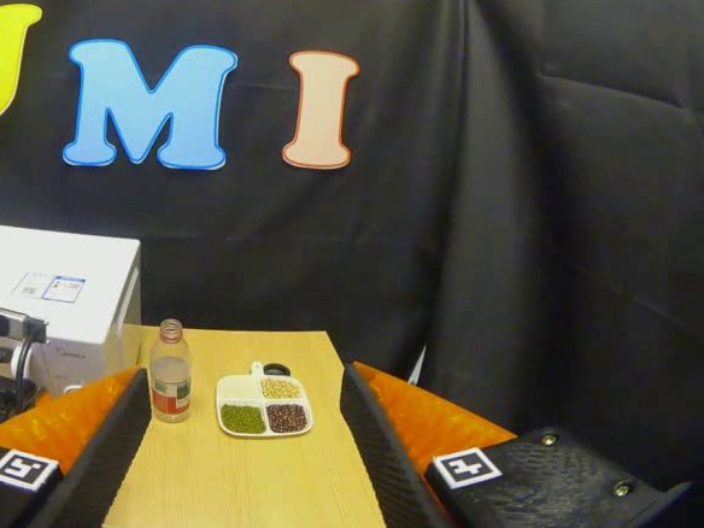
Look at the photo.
Compute the depth of the surface at <54, 30> in camera coordinates.
Looks like 0.430m.

What's nearer the camera in this picture, the surface at <443, 176> or the surface at <118, 281>?
The surface at <118, 281> is the nearer one.

For this image, determine the depth of the surface at <254, 268>.
Maybe 0.800m.

Does the surface at <72, 314> sit beyond the 0.1m mark from the camera?
Yes

Tell me the distance from the viewpoint to the surface at <216, 10>.
The surface at <216, 10> sits about 0.560m away.

